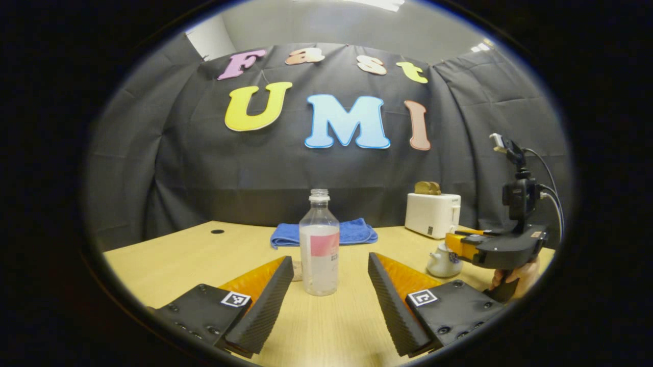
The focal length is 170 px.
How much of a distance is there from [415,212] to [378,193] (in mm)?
189

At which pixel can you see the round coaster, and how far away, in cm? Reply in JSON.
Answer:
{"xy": [297, 269], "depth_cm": 32.6}

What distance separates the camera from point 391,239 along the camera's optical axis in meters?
0.529

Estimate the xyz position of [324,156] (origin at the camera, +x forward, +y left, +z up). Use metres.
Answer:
(0.671, 0.017, 0.140)

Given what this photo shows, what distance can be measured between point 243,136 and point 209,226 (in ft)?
1.663

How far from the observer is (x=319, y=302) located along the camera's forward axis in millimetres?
210

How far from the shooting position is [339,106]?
2.220ft

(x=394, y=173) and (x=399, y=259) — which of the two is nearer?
(x=399, y=259)

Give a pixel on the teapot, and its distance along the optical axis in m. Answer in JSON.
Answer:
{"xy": [442, 261], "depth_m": 0.235}

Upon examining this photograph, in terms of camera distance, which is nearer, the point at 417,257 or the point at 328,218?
the point at 328,218

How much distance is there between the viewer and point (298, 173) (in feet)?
2.181

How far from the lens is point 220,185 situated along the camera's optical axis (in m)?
0.640

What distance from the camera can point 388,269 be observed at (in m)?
0.110

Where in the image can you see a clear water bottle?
(319, 244)

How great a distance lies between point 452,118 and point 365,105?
2.055 ft

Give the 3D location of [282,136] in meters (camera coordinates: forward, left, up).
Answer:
(0.661, 0.198, 0.244)

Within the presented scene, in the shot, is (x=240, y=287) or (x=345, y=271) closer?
(x=240, y=287)

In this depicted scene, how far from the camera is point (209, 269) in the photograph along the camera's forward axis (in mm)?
257

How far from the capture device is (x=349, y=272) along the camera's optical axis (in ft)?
1.048

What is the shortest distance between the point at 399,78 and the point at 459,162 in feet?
2.240
